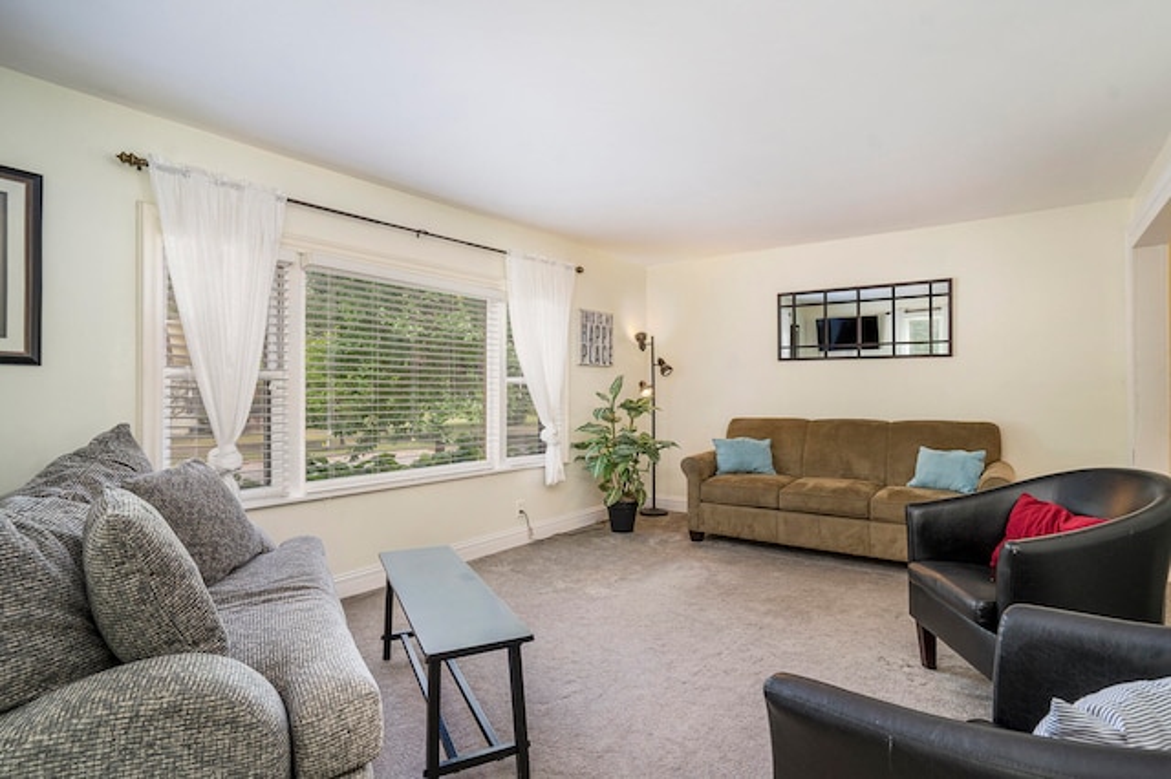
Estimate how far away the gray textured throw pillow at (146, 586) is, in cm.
118.3
